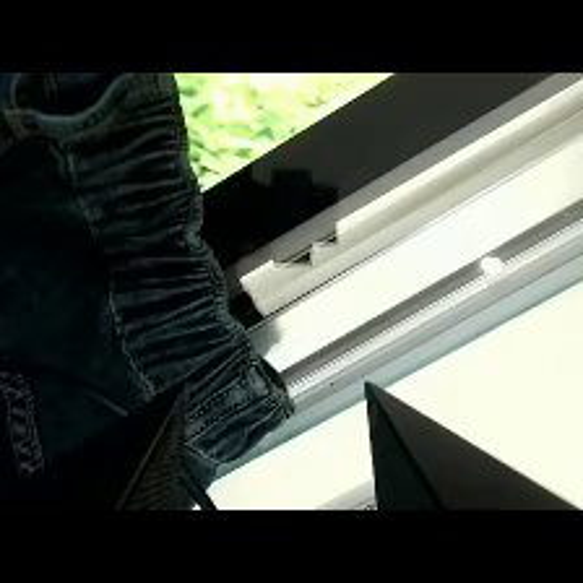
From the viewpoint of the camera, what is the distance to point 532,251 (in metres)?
0.245

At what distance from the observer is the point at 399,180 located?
225 mm

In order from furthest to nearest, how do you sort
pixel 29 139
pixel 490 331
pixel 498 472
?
pixel 490 331 → pixel 29 139 → pixel 498 472

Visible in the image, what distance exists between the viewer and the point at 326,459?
0.271 metres

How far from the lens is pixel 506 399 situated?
0.272 m

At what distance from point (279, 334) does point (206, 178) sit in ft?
0.241

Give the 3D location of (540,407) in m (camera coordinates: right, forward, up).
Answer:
(0.132, 0.275, -0.039)

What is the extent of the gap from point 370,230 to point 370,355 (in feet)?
0.180

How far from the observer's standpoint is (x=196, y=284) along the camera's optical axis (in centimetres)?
20.0

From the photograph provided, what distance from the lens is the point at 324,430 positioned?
26.5 cm

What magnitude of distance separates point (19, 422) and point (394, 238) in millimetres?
161

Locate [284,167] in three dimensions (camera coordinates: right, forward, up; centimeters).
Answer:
(1.1, 21.5, 5.6)

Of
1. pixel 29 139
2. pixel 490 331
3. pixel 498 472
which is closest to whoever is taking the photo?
pixel 498 472

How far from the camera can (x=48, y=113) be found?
0.566ft

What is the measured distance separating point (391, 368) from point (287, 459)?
6.2 centimetres

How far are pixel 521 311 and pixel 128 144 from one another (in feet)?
0.577

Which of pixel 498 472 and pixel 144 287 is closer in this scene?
pixel 498 472

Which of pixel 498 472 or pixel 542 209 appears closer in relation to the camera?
pixel 498 472

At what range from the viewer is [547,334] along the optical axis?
26.1 centimetres

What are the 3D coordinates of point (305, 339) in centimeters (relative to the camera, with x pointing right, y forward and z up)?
(2.1, 24.6, -0.7)

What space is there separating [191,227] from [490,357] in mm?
149

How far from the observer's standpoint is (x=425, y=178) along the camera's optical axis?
22.6 centimetres
